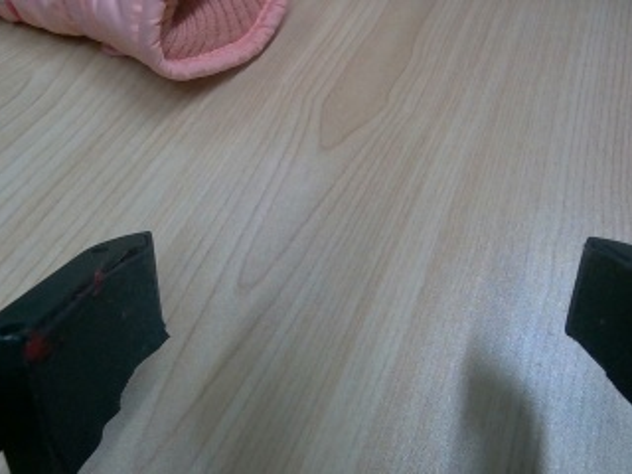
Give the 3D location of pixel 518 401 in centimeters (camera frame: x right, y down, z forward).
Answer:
(4.9, 4.0, 10.3)

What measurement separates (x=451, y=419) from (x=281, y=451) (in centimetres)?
4.1

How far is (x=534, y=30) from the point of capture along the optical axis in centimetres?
18.4

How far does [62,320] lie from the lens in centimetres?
6.1

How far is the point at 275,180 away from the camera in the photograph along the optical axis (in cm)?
14.3

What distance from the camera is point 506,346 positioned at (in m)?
0.110

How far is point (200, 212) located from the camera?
0.450 feet

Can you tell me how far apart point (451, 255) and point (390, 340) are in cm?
3.3

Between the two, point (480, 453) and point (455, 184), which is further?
point (455, 184)

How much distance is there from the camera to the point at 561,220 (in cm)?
13.1

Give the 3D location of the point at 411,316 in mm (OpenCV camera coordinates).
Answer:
(26, 22, 115)

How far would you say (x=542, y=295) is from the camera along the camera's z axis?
117 millimetres

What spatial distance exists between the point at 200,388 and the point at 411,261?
0.067m

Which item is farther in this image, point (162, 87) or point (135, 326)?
point (162, 87)

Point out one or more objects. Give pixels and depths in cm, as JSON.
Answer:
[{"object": "pink cuff", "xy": [202, 30], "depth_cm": 16.4}]

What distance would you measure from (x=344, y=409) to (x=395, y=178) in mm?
75

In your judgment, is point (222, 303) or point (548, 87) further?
point (548, 87)

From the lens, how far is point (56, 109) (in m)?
0.167
